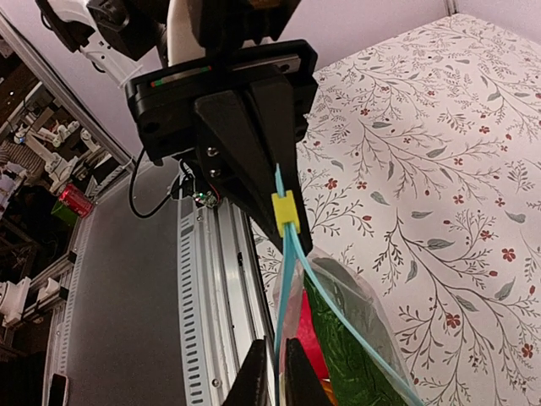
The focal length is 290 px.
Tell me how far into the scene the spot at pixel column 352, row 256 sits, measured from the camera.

12.8 inches

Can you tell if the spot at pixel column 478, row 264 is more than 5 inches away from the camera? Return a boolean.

true

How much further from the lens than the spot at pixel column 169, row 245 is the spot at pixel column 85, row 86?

3.2 inches

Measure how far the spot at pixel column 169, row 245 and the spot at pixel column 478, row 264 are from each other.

18.3 inches

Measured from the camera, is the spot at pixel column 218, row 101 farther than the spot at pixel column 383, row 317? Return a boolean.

false

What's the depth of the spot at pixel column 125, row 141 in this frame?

27.2 inches

